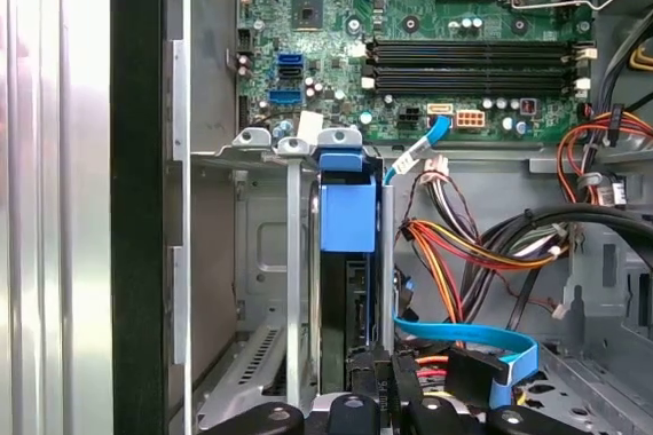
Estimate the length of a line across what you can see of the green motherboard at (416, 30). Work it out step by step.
Actual size ≈ 24.3 cm
Edges: (238, 30), (591, 30)
Apparent size = 591 - 238 = 353 px
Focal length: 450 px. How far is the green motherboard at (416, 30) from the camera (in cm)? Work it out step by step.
Distance from the camera = focal length · actual size / apparent size = 450 · 24.3 / 353 = 31.0 cm
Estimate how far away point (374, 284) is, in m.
0.19
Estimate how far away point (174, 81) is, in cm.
16.8
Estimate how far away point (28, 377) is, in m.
0.34
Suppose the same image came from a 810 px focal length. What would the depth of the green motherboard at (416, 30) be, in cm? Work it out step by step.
Distance from the camera = focal length · actual size / apparent size = 810 · 24.3 / 353 = 55.8 cm
